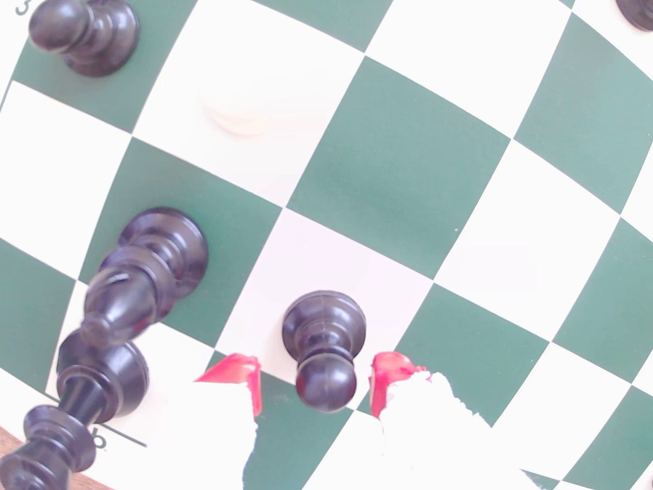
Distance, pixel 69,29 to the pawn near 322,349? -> 7.4 cm or so.
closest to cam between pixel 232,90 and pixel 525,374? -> Pixel 232,90 is closest.
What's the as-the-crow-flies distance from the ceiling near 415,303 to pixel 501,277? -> No ceiling in view, so I can't say.
